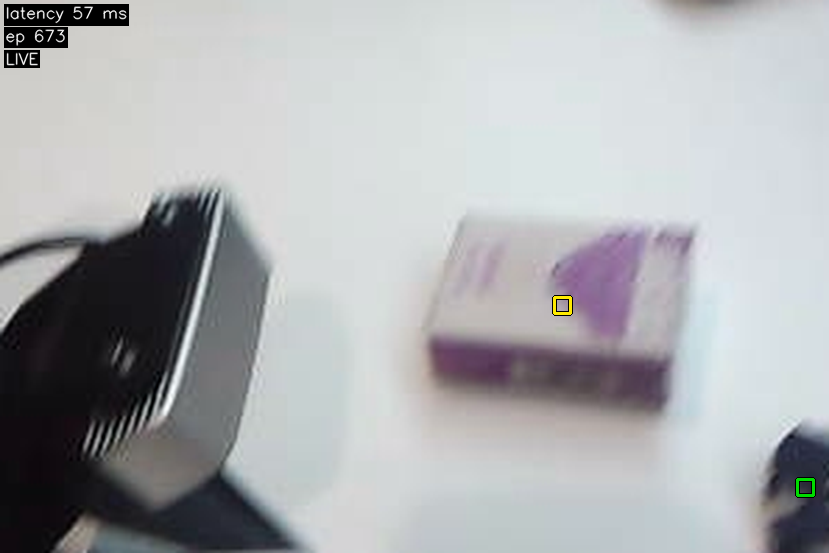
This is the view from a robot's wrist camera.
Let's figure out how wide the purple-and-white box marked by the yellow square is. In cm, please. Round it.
7 centimeters
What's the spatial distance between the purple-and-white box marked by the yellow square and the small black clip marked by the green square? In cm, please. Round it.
9 centimeters
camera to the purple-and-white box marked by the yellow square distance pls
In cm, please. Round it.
39 centimeters
